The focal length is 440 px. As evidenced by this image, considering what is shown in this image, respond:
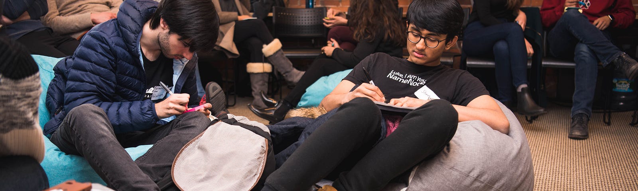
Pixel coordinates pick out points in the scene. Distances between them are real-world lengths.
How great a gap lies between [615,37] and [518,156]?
224cm

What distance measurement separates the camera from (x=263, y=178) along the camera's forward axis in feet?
4.23

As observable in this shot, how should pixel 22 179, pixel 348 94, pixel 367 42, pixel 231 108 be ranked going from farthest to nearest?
pixel 231 108
pixel 367 42
pixel 348 94
pixel 22 179

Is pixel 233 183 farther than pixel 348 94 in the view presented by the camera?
No

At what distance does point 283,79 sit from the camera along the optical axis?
4.18 metres

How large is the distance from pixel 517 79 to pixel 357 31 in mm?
1090

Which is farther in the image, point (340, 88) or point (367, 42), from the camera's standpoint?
point (367, 42)

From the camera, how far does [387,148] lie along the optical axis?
1.23 metres

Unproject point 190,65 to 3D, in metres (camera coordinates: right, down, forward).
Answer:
(-0.52, -0.12, 1.77)

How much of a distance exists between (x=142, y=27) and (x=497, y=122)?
129 centimetres

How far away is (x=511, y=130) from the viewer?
152 centimetres

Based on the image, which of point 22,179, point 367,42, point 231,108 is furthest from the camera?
point 231,108

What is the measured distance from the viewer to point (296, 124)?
152cm

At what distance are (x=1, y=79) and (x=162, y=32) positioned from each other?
2.84 ft

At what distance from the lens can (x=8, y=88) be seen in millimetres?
729

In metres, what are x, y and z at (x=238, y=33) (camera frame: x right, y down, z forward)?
(-0.61, -0.47, 3.32)

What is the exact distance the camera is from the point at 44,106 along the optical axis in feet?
5.42

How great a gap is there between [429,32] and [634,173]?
128cm

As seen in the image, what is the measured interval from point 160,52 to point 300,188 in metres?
0.88

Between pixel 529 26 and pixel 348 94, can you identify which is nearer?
pixel 348 94

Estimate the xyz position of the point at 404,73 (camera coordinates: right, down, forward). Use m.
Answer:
(0.33, -0.08, 1.69)

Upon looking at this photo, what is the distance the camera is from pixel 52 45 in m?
2.42

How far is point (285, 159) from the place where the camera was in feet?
4.66
